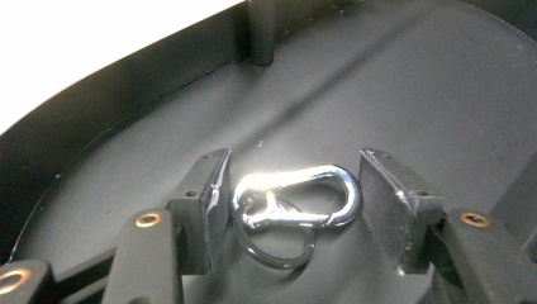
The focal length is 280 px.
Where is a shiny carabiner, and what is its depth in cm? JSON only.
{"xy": [260, 185], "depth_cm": 9.6}
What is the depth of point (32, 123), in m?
0.094
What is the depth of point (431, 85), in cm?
14.6
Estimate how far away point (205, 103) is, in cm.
13.4
